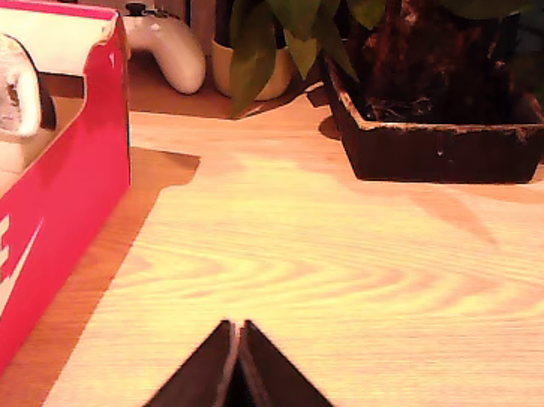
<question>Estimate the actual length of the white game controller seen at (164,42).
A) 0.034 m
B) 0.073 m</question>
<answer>B) 0.073 m</answer>
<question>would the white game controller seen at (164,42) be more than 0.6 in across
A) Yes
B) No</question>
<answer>A) Yes</answer>
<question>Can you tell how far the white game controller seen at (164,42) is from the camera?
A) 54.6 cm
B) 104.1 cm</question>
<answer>A) 54.6 cm</answer>
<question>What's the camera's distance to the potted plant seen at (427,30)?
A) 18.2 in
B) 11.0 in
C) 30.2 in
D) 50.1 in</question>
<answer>A) 18.2 in</answer>
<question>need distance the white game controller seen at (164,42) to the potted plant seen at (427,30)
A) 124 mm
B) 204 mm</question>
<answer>B) 204 mm</answer>
